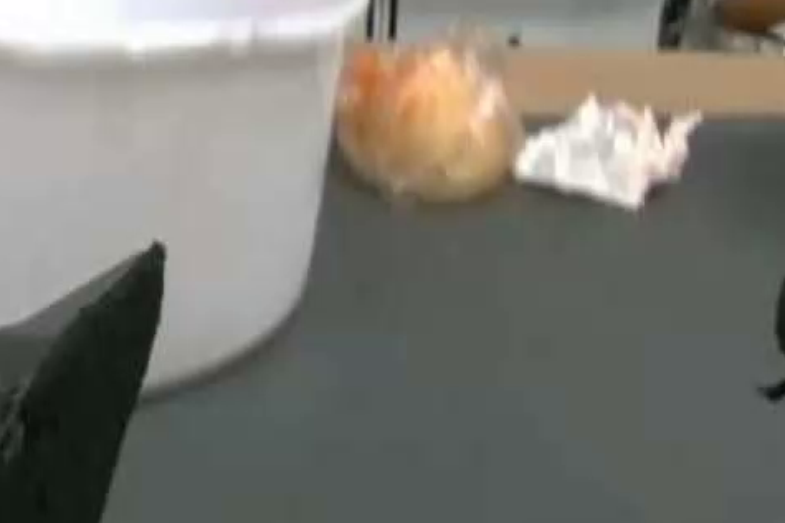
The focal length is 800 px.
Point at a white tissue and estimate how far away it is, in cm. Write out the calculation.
Pixel: (607, 156)
Edges: (540, 130), (682, 165)
Apparent span = sqrt((682 - 540)^2 + (165 - 130)^2) = 146 px
Physical span: about 8.6 cm
Distance from the camera = focal length * physical span / apparent span = 800 * 8.6 / 146 = 47.1 cm
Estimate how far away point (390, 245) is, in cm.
37.4
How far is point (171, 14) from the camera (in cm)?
38.0
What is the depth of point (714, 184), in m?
0.498
